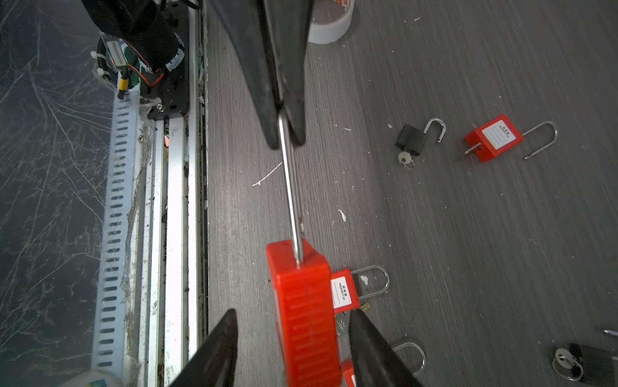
Starting from the middle of the photo, should the arm slide left or right to avoid the red padlock seen at (492, 139)?
left

If I poke the right side of the red padlock seen at (492, 139), as seen in the image, does it move closer to the tape roll seen at (324, 34)?
yes

Is the claim 'the black padlock seen at (410, 140) is not on the left side of the photo' correct?
yes

With pixel x increasing to the right, is the image centre's x minus the black padlock seen at (410, 140)'s x-coordinate negative or positive?
negative

